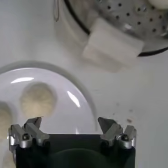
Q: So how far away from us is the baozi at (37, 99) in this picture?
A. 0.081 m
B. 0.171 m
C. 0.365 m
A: C
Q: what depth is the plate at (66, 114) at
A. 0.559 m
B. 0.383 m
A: B
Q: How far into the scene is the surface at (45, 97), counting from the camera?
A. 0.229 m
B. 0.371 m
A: B
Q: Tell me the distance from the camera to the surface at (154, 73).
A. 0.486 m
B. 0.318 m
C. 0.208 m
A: A
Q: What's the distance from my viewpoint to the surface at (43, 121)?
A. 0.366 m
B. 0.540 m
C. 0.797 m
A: A
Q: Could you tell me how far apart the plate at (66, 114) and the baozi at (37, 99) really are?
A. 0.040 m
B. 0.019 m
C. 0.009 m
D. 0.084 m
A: D
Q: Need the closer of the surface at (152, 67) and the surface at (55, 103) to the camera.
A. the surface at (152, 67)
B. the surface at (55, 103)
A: B
